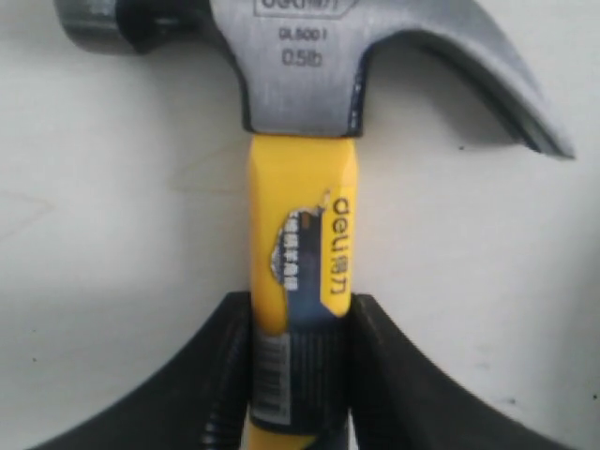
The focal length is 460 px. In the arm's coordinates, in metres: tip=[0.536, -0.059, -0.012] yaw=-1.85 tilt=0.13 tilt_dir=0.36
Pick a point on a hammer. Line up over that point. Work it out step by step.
Hammer: at (298, 53)
Spot straight below the gripper: (304, 327)
Error right in the image ≈ -0.001 m
Error up in the image ≈ 0.066 m
Image right, in the arm's axes = (cos(yaw), sin(yaw)) = (cos(-1.85), sin(-1.85)) = (-0.276, -0.961)
Image up, in the arm's axes = (-sin(yaw), cos(yaw)) = (0.961, -0.276)
Move = error right * image right + error up * image up = -0.001 * (-0.276, -0.961) + 0.066 * (0.961, -0.276) = (0.064, -0.017) m
New position = tip + move = (0.536, -0.059) + (0.064, -0.017) = (0.600, -0.076) m
Distance to move = sqrt(0.064^2 + (-0.017)^2) = 0.066 m
Lined up to begin with (within 0.02 m)? 0.066 >= 0.02, so no
